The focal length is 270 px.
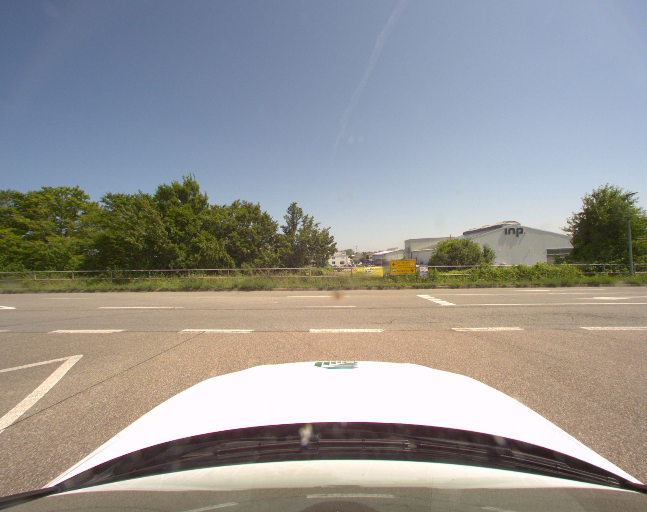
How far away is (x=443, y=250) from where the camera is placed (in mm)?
30948

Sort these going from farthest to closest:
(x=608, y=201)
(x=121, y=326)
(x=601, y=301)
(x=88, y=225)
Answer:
1. (x=88, y=225)
2. (x=608, y=201)
3. (x=601, y=301)
4. (x=121, y=326)

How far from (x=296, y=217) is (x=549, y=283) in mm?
17978

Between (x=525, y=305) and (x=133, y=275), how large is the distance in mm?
24949

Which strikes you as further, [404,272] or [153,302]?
[404,272]

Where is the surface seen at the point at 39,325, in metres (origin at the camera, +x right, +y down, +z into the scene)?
(-7.35, 1.78, 7.13)

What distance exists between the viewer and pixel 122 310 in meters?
9.15

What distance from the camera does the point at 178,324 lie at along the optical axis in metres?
6.73

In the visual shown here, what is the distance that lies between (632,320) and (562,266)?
15289 mm

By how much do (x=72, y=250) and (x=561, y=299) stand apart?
32.7m

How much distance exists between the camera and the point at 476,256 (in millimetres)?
28382

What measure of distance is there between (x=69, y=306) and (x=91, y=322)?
4.62 m

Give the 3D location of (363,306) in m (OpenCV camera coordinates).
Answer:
(1.39, 1.73, 9.14)

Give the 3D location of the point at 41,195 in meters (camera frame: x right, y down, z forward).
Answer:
(-25.86, -5.46, 25.42)

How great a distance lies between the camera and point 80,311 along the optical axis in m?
9.28

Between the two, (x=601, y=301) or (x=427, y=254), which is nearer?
(x=601, y=301)

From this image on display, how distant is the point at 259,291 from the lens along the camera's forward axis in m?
16.3

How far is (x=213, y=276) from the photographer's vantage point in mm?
20298

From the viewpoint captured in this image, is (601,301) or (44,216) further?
(44,216)

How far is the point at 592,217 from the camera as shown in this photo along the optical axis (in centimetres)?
1923

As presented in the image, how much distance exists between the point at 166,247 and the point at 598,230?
109ft

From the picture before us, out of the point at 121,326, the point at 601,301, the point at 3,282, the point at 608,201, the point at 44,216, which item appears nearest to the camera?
the point at 121,326

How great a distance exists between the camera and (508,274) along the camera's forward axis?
18052mm
